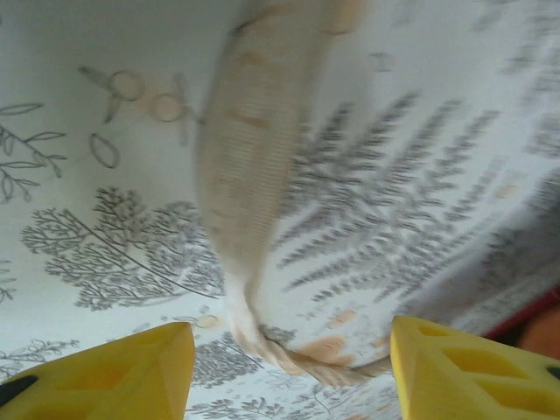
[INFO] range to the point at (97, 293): 107 millimetres.
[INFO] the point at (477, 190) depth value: 144 millimetres.
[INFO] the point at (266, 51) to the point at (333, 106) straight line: 24 millimetres.
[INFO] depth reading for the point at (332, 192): 112 millimetres.
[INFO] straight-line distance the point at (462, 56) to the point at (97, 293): 128 millimetres.
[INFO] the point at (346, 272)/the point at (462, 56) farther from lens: The point at (346, 272).
